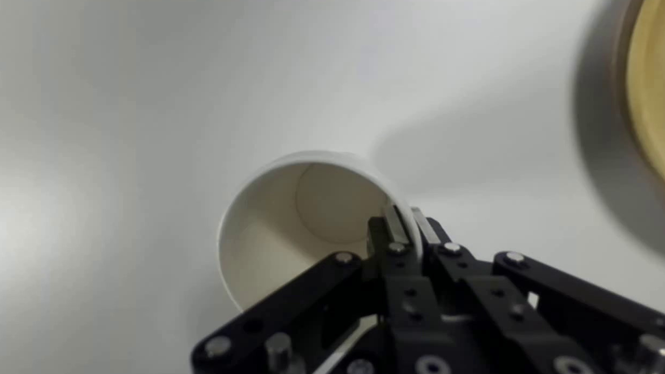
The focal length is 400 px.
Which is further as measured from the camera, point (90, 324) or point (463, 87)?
point (90, 324)

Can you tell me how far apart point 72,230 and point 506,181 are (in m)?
0.327

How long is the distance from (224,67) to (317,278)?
0.690ft

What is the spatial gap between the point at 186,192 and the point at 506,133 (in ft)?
0.771

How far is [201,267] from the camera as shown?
1.004ft

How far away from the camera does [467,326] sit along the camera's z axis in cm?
10.0

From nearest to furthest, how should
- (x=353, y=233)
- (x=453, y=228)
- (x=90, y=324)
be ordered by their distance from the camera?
(x=353, y=233) → (x=453, y=228) → (x=90, y=324)

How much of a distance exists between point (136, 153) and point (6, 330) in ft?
0.623

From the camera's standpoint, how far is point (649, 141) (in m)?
0.244

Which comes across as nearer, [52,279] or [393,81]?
[393,81]

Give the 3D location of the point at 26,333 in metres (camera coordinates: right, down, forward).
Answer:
(-0.249, 0.120, 0.324)

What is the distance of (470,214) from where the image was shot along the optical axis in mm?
290

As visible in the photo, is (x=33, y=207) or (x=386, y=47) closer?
(x=386, y=47)

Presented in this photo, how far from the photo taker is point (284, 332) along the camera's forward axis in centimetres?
9.2

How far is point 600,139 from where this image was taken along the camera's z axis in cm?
27.7

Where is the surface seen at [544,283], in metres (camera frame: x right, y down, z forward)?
(0.060, 0.028, 0.112)

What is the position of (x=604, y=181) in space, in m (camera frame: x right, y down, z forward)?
(0.195, -0.004, 0.282)

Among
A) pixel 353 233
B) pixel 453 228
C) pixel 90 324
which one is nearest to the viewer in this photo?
pixel 353 233

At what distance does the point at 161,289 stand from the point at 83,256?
65 mm

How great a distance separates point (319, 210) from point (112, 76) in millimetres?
176

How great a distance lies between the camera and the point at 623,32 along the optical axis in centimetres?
24.7

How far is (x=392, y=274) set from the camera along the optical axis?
0.112 m

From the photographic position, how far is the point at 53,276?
1.027 feet
